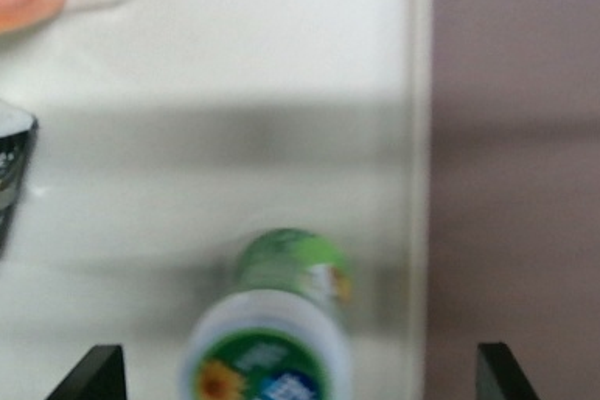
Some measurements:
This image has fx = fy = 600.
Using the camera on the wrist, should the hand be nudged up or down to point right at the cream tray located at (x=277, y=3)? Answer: up
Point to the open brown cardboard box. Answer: I'd need a view that shows the open brown cardboard box, and this one doesn't.
